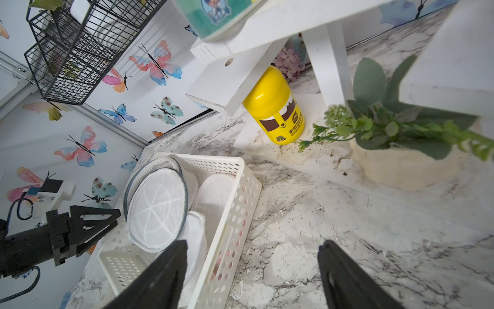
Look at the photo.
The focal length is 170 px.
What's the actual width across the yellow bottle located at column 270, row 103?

0.064 meters

